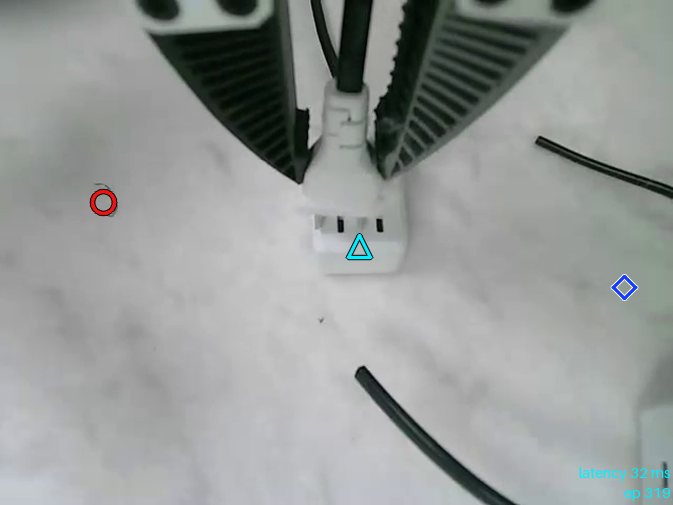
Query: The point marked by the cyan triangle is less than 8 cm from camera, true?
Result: No
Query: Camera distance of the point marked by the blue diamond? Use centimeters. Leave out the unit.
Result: 15.9
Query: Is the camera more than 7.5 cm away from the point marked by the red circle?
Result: Yes
